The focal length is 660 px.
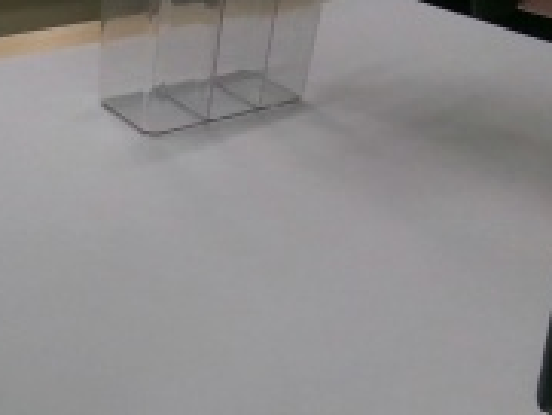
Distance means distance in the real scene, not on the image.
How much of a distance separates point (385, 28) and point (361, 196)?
12.20 inches

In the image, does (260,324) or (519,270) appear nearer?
(260,324)

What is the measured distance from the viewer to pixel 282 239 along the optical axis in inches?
12.05

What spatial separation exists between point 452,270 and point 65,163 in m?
0.19

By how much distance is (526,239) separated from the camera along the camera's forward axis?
1.122 feet

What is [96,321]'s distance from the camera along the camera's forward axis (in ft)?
0.78

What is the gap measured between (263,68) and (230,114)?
0.03 meters

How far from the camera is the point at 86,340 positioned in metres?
0.23

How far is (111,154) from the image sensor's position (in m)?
0.35

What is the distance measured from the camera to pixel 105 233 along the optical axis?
0.941ft

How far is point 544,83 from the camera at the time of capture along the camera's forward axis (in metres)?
0.54

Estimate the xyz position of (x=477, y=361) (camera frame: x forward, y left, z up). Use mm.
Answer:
(259, -73, -58)

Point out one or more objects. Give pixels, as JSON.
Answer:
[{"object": "clear box", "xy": [211, 28]}]

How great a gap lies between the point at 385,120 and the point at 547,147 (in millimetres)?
98

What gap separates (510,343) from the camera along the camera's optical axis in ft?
0.89

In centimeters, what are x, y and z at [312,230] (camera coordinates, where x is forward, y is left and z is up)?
(31.7, -1.6, -1.1)

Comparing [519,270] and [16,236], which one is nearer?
[16,236]

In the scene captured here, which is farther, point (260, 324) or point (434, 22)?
point (434, 22)
